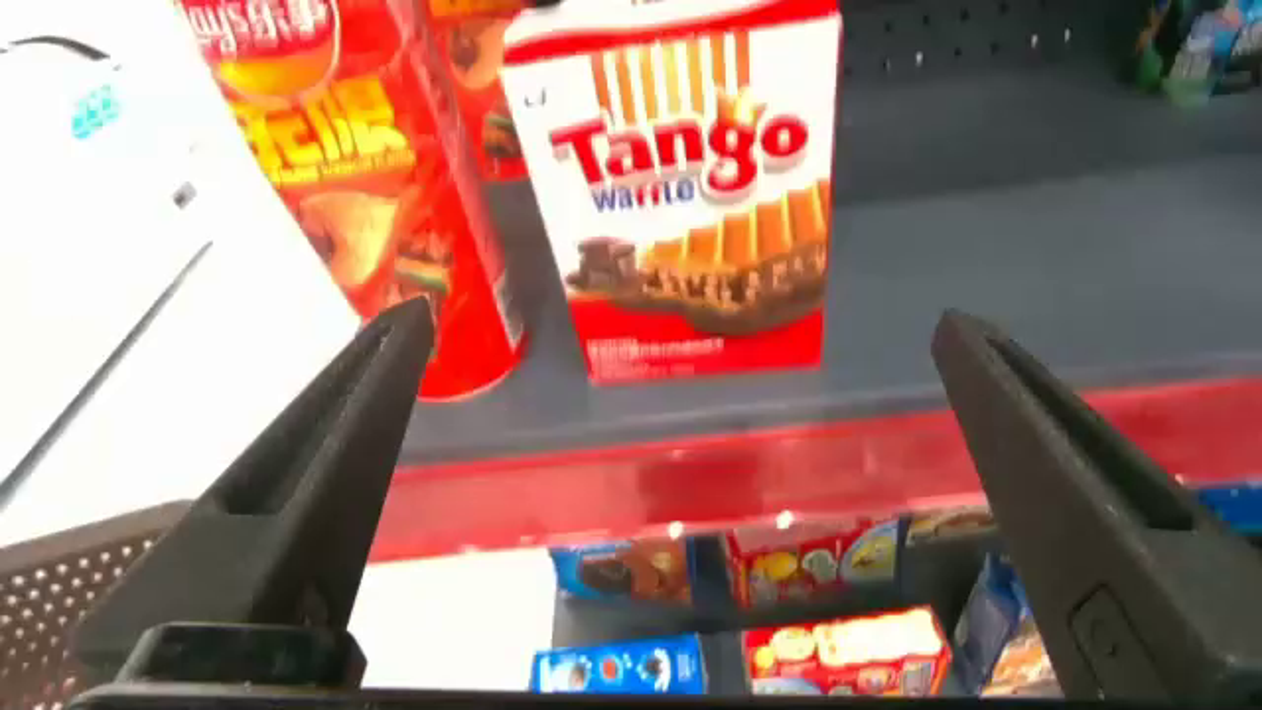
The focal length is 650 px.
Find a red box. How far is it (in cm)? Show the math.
Pixel: (878, 653)
Opposite edges: (744, 651), (949, 651)
Apparent size = 949 - 744 = 205 px
Physical size ≈ 14.6 cm
Depth = focal length · physical size / apparent size = 650 · 14.6 / 205 = 46.3 cm
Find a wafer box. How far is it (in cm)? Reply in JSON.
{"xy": [673, 95], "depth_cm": 18.6}
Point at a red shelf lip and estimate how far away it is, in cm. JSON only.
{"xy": [878, 464], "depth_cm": 24.0}
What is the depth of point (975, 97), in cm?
41.6
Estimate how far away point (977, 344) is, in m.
0.11
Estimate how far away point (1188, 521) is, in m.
0.08
